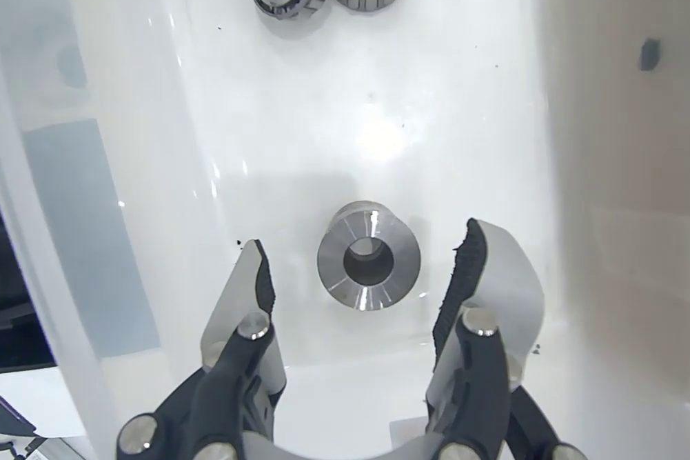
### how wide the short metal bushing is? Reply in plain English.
Just about 3.8 centimeters.

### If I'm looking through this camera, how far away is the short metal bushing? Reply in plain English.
It's about 12.2 centimeters away.

